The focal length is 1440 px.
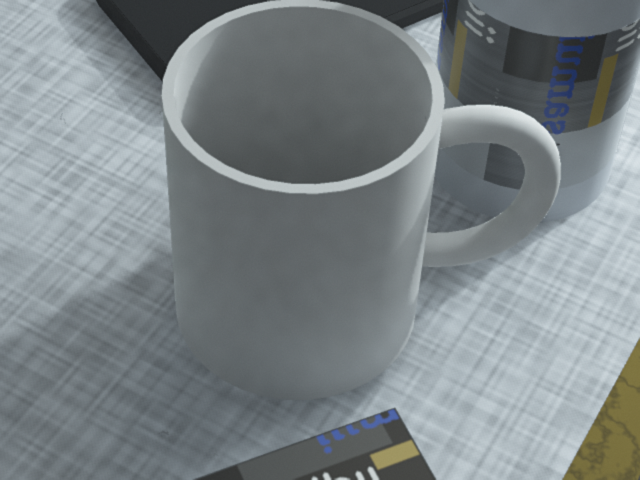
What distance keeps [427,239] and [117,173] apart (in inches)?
4.32

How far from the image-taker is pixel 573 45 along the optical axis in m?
0.399

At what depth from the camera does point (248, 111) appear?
41.2 centimetres

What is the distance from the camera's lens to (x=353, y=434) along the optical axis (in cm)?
31.2

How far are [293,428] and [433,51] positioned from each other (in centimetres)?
16.6

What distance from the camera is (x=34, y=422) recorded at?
0.399 metres

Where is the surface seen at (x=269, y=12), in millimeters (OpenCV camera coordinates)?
(-14, -61, 387)

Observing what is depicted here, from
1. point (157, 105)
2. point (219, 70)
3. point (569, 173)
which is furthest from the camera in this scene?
point (157, 105)

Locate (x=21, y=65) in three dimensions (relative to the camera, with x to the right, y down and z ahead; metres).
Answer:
(-0.103, -0.060, 0.494)

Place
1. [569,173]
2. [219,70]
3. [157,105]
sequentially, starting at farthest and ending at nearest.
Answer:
[157,105]
[569,173]
[219,70]

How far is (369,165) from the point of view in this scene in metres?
0.423

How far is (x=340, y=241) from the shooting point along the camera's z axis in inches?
14.06

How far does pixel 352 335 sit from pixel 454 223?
0.257 ft

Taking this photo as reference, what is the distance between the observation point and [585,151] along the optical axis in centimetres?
43.5

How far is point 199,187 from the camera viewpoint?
35.6 cm

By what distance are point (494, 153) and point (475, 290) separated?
42 millimetres

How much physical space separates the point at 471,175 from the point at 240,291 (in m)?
0.105

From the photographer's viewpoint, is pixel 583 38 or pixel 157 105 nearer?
pixel 583 38

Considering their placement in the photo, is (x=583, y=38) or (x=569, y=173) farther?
(x=569, y=173)

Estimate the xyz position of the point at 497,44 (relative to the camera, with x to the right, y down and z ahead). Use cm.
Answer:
(5.0, -5.5, 40.6)

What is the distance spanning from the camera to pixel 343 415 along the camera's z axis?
404 mm

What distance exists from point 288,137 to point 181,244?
0.058m

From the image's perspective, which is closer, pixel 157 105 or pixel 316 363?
pixel 316 363
